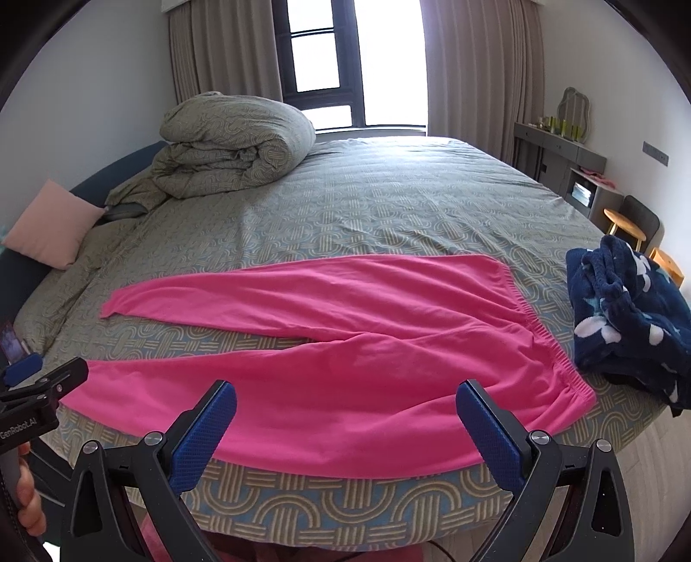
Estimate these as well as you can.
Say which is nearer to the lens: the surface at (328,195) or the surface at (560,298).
The surface at (560,298) is in front.
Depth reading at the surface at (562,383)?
That's 21 centimeters.
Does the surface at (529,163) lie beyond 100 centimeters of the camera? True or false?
true
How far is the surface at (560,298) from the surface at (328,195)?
Approximately 60 centimeters.
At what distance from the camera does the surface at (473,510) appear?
Depth: 16 centimeters.
